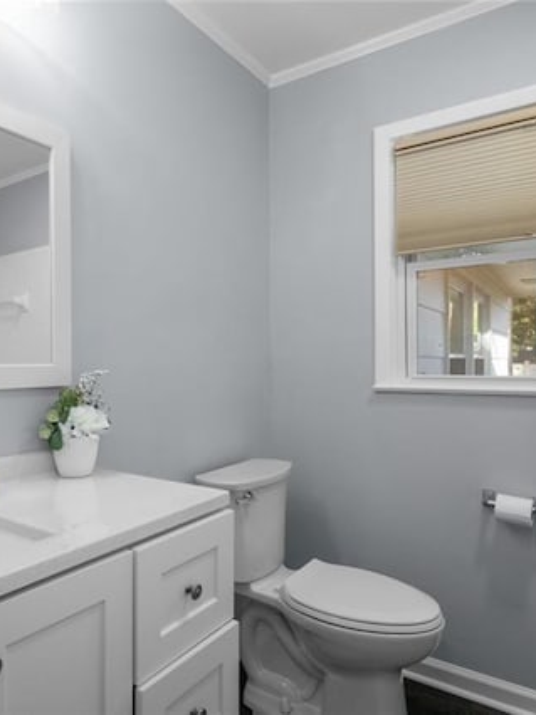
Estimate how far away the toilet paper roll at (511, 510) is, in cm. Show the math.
Opposite edges: (493, 506), (533, 512)
Real span ≈ 13.2 cm
Span in the image = sqrt((533 - 493)^2 + (512 - 506)^2) = 40 px
Focal length ≈ 520 px
Distance = focal length * real span / span in the image = 520 * 13.2 / 40 = 171.6 cm
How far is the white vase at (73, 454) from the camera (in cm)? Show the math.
Opposite edges: (51, 455), (98, 455)
Real span ≈ 11.8 cm
Span in the image = 98 - 51 = 47 px
Distance = focal length * real span / span in the image = 520 * 11.8 / 47 = 130.6 cm
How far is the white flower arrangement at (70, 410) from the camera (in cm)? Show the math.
Opposite edges: (106, 370), (50, 449)
Real span ≈ 24.7 cm
Span in the image = sqrt((106 - 50)^2 + (449 - 370)^2) = 97 px
Distance = focal length * real span / span in the image = 520 * 24.7 / 97 = 132.4 cm
